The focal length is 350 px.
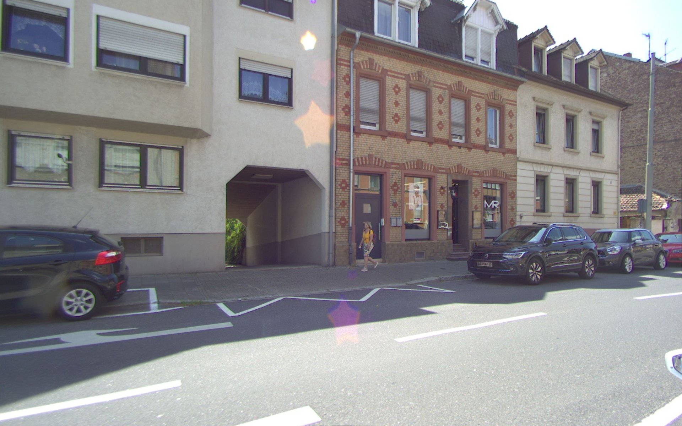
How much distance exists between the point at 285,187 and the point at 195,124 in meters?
6.53

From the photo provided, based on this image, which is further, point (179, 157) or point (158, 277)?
point (179, 157)

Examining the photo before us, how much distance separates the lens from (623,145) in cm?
2858

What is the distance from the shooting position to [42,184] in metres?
8.46

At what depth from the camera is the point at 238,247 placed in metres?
22.6

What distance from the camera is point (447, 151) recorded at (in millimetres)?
14393

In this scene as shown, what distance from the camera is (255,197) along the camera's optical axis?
18671 mm

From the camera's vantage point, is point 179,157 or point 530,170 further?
point 530,170

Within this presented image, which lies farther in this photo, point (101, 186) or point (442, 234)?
point (442, 234)

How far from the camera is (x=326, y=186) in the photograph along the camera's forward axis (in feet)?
39.0

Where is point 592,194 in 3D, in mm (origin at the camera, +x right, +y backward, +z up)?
(14098, -19828, 1162)

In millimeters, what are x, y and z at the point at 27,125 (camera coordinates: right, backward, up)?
(-7495, -8299, 2055)

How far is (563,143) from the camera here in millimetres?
18944

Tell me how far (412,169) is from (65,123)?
422 inches

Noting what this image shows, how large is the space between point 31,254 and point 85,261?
28.4 inches

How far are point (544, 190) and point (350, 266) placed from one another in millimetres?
11666

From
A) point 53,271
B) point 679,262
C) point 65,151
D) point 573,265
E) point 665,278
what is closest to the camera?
point 53,271

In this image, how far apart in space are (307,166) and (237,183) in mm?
5886

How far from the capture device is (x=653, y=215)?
2415cm

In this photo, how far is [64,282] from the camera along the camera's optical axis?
18.5ft

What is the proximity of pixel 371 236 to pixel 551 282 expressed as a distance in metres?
5.29

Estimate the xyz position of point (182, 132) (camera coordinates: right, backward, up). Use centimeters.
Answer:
(-440, -957, 219)

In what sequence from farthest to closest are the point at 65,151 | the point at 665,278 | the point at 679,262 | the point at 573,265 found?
the point at 679,262
the point at 665,278
the point at 573,265
the point at 65,151
